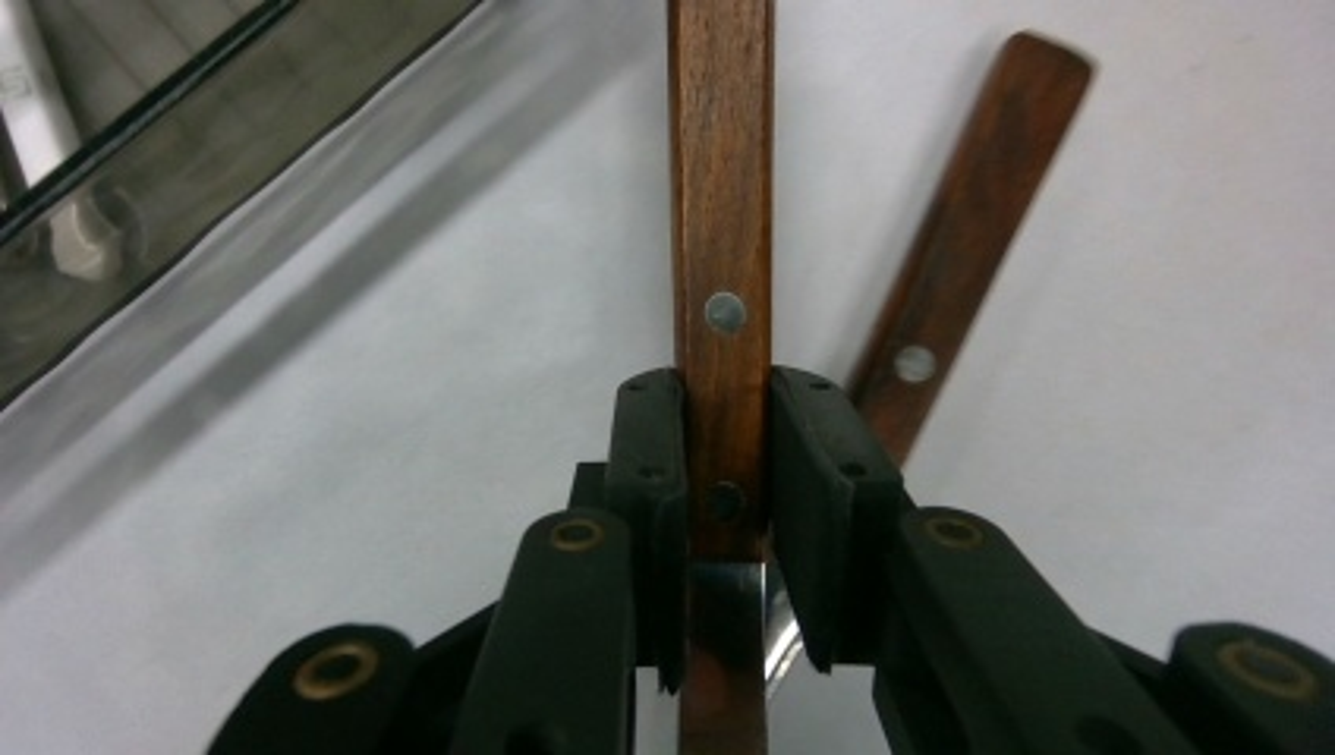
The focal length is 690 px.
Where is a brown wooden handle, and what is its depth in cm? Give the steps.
Location: (1040, 73)
Edge pixels: (920, 224), (999, 263)
Apparent size = sqrt((999 - 920)**2 + (263 - 224)**2) = 88 px
True size ~ 1.4 cm
Depth = focal length * true size / apparent size = 690 * 1.4 / 88 = 11.0 cm
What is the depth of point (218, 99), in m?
0.09
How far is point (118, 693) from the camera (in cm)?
11.5
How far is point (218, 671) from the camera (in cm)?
11.6
